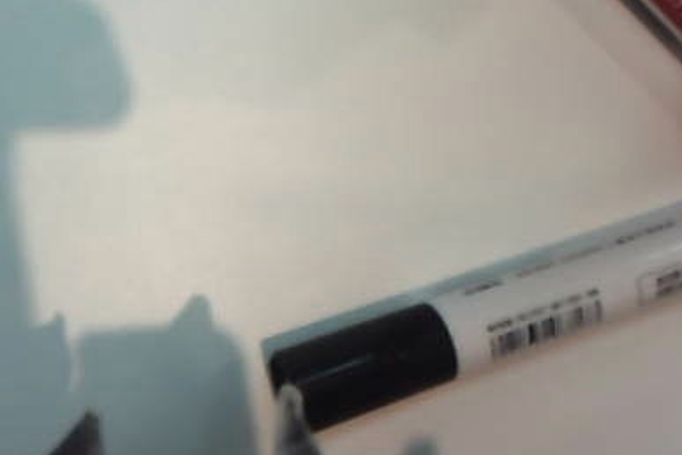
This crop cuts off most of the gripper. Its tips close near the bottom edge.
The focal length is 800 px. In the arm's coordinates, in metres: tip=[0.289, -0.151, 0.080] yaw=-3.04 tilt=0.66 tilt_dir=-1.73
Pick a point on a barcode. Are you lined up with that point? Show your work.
Barcode: pixel (541, 325)
Going straight down, the gripper lands at: (159, 369)
Gap right in the picture ≈ 0.068 m
Gap up in the picture ≈ 0.009 m
Picture right, in the arm's axes = (cos(yaw), sin(yaw)) = (cos(-3.04), sin(-3.04)) = (-0.995, -0.101)
Picture up, in the arm's axes = (-sin(yaw), cos(yaw)) = (0.101, -0.995)
Move = gap right * picture right + gap up * picture up = 0.068 * (-0.995, -0.101) + 0.009 * (0.101, -0.995) = (-0.067, -0.016) m
Target = tip + move = (0.289, -0.151) + (-0.067, -0.016) = (0.222, -0.167) m
Length of the move = sqrt((-0.067)^2 + (-0.016)^2) = 0.069 m
Lined up (within 0.02 m)? 0.069 >= 0.02, so no
